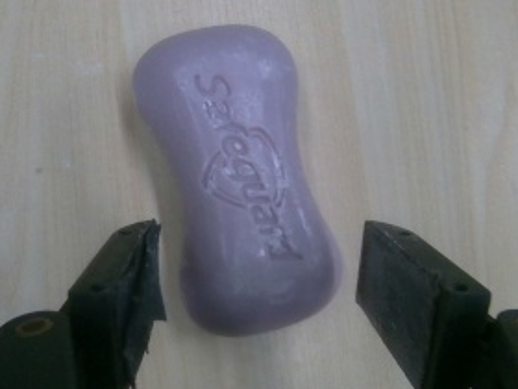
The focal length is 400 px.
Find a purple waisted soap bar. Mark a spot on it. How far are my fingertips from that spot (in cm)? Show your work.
Where the fingertips would meet: pixel (255, 245), depth ≈ 11.2 cm
Purple waisted soap bar: pixel (213, 76), depth ≈ 11.4 cm
Forward = object depth − fingertip depth = 11.4 − 11.2 = 0.2 cm
Right of the fingertips ≈ -1.2 cm
Down from the fingertips ≈ -4.8 cm
Straight-line distance = √(forward² + right² + down²) = √(0.2² + (-1.2)² + (-4.8)²) = 5.0 cm
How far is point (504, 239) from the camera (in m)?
0.162
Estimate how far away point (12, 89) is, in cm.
13.1
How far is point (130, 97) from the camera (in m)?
0.137
